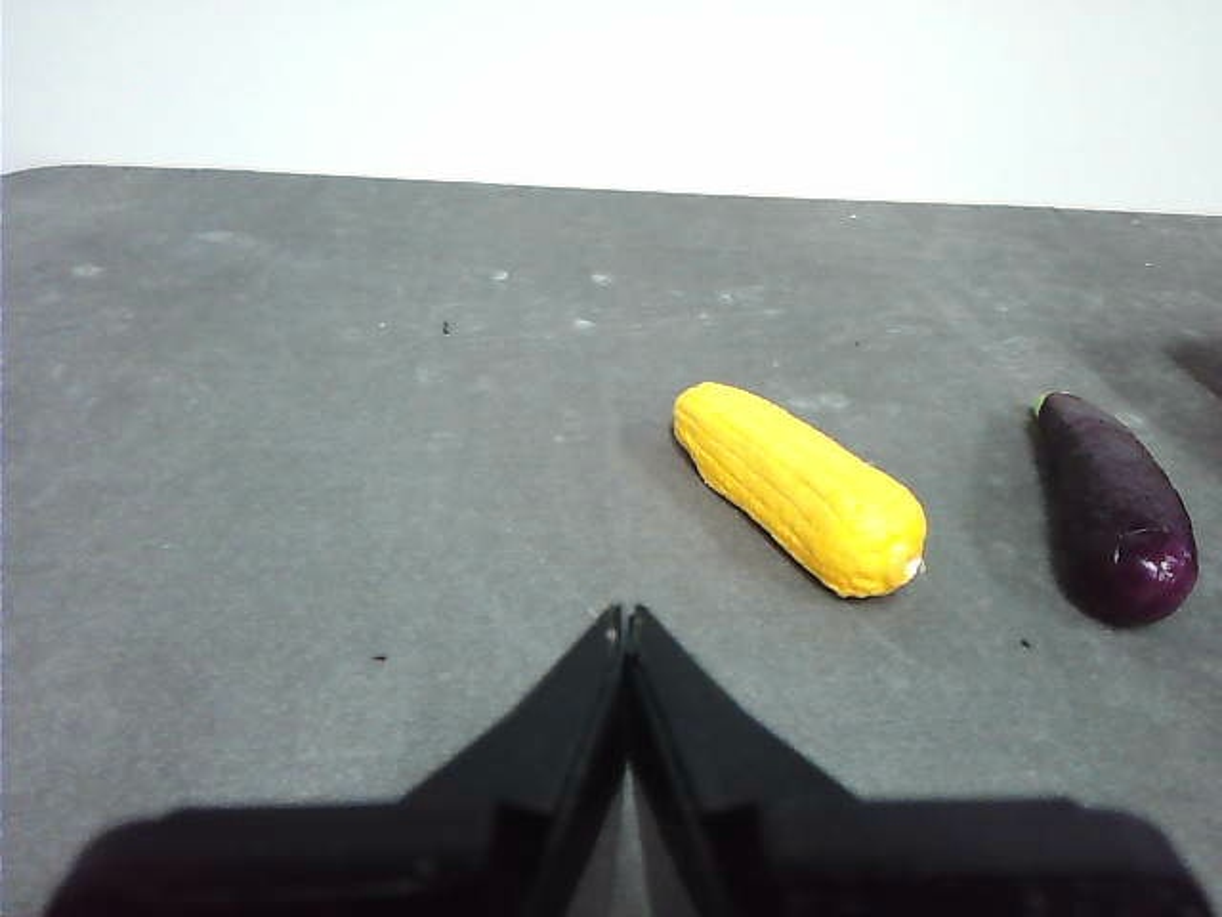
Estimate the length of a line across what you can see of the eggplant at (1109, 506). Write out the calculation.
Actual size ≈ 5.3 cm
Edge pixels: (1047, 517), (1179, 495)
Size in pixels = sqrt((1179 - 1047)^2 + (517 - 495)^2) = 134 px
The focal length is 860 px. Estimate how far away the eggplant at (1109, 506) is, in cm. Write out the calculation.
Depth = focal length * actual size / size in pixels = 860 * 5.3 / 134 = 34.0 cm
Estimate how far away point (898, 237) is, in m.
0.654
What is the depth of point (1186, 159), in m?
0.738
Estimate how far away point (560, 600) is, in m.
0.301
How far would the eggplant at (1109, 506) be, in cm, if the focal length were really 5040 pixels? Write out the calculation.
Depth = focal length * actual size / size in pixels = 5040 * 5.3 / 134 = 199.3 cm
